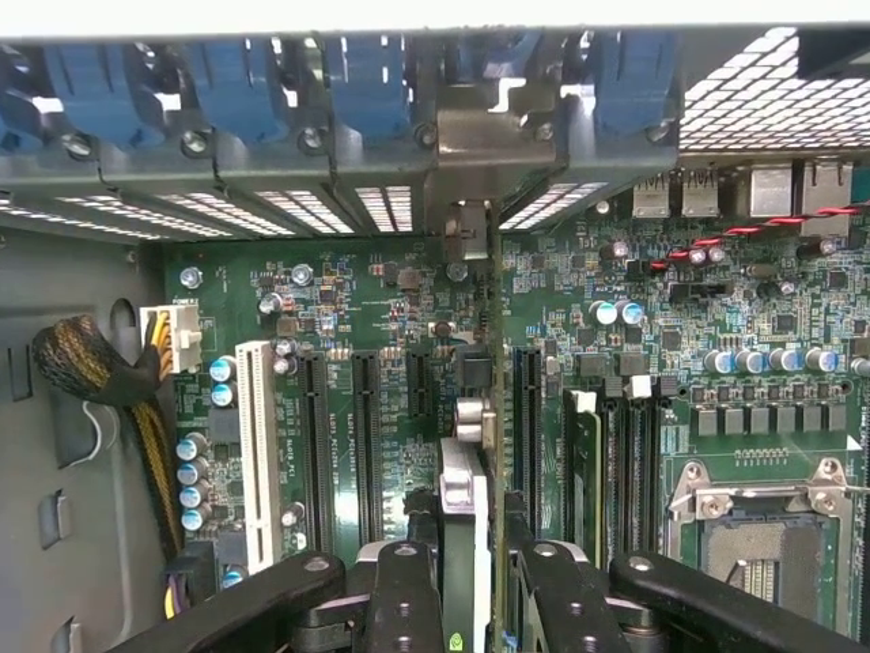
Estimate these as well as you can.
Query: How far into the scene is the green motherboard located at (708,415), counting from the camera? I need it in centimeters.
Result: The camera is 20.8 cm from the green motherboard located at (708,415).
